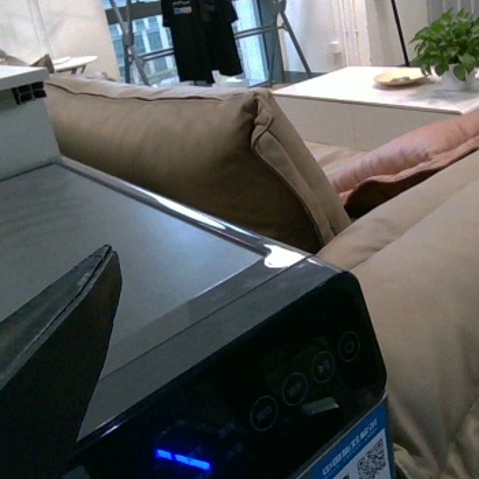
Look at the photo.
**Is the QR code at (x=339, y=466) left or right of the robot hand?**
right

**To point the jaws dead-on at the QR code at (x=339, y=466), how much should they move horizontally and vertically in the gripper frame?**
right 0.025 m / down 0.262 m

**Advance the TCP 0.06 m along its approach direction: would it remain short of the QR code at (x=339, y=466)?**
yes

